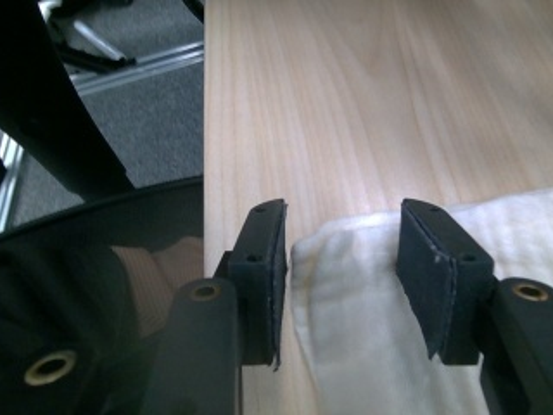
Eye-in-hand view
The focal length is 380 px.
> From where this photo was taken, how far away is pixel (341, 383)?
10.4 centimetres.
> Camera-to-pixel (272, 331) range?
7.5 centimetres.
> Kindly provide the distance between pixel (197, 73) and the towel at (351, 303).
117.1 centimetres.
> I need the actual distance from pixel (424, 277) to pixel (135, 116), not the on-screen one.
119.4 centimetres.
